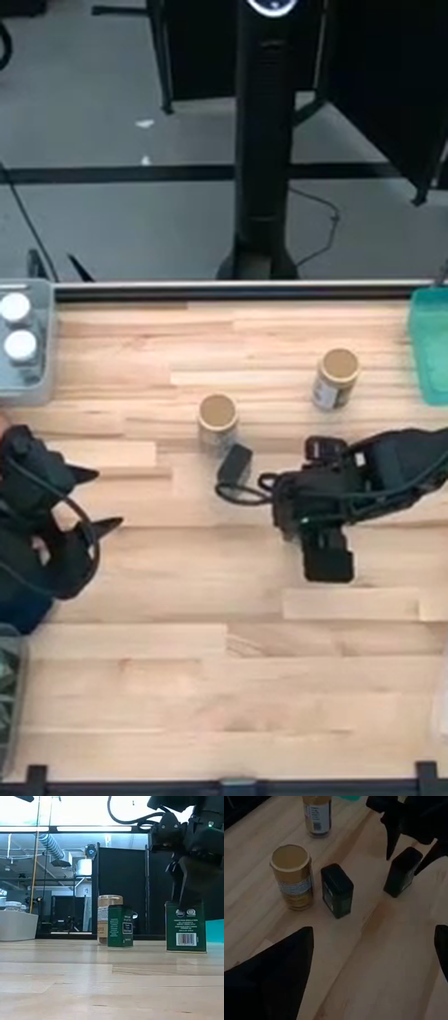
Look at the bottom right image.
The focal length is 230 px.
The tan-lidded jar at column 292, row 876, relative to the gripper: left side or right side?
Left.
